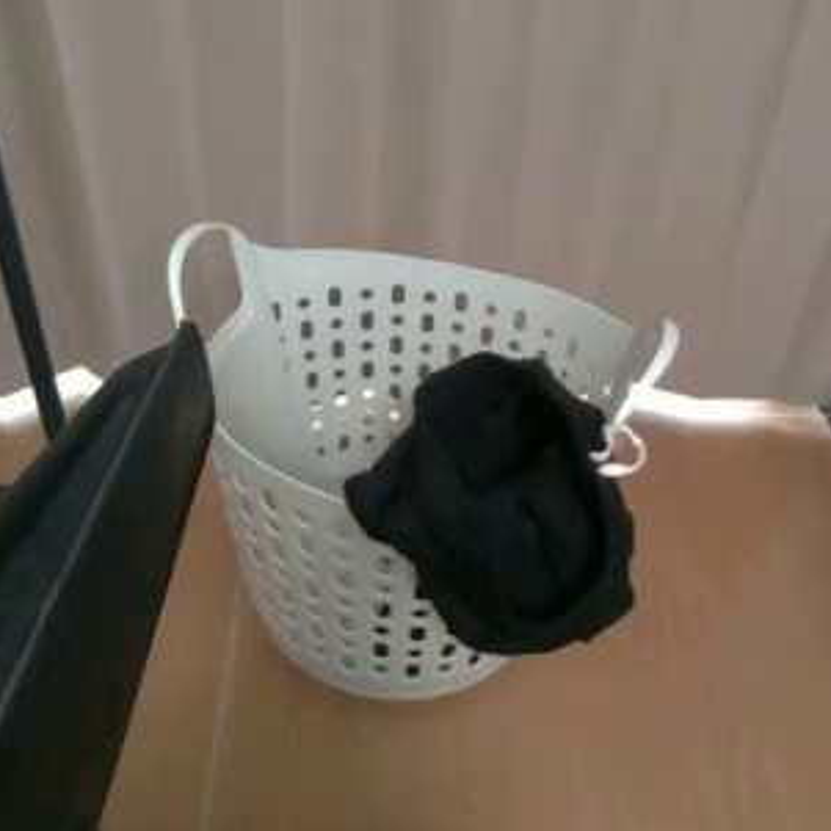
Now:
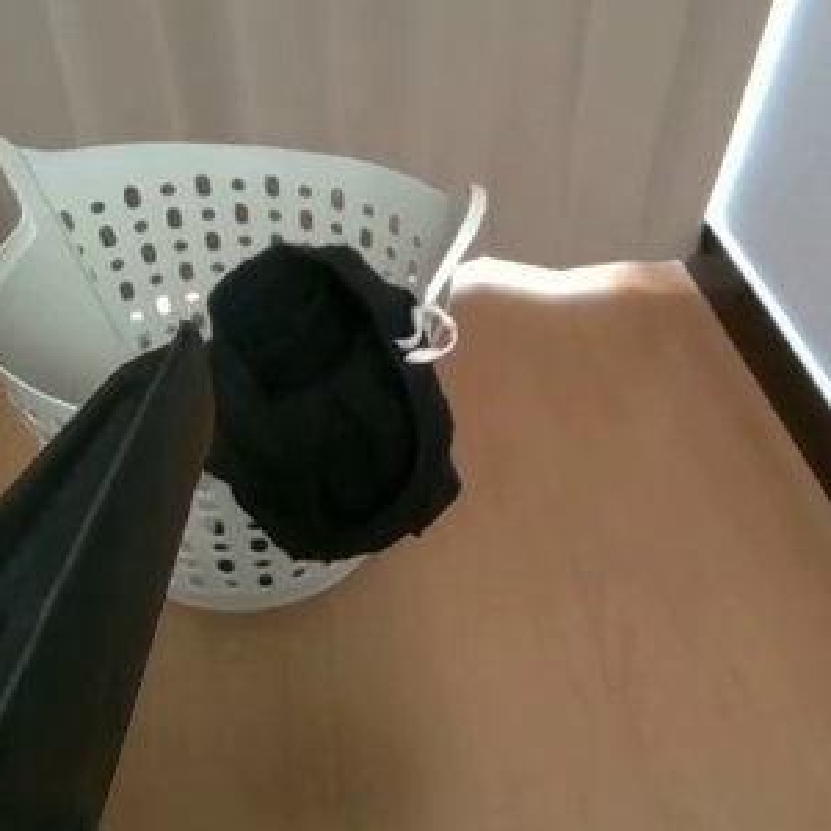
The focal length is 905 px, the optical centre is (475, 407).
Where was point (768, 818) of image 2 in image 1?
out of view
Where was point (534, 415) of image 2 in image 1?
[671, 545]
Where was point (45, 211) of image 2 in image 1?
[261, 300]
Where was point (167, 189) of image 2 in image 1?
[366, 293]
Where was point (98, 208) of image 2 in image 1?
[303, 303]
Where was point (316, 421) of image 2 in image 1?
[506, 519]
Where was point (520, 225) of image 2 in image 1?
[672, 360]
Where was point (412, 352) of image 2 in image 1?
[604, 465]
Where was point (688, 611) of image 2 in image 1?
[820, 764]
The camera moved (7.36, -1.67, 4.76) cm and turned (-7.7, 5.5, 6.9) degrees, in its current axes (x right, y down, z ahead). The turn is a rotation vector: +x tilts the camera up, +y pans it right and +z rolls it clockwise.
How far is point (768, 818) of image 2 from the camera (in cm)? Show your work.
In image 1: out of view, so can't triangulate
Estimated depth ~ 81.6 cm
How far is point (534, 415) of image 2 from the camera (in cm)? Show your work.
In image 1: (671, 545)
Lens distortion: small
Corrected for the turn = (671, 545) rotated by (7.7, -5.5, -6.9) degrees = (588, 403)
Shift in x = 588 - 534 = 54 px
Pixels from centre = 588 - 475 = 113 px
Depth = (focal length * move right - pixels from centre * move ahead) / shift = (905 * 7.36 - 113 * 4.76) / 54 = (6660.8 - 537.88) / 54 = 6122.92 / 54 = 113.4 cm
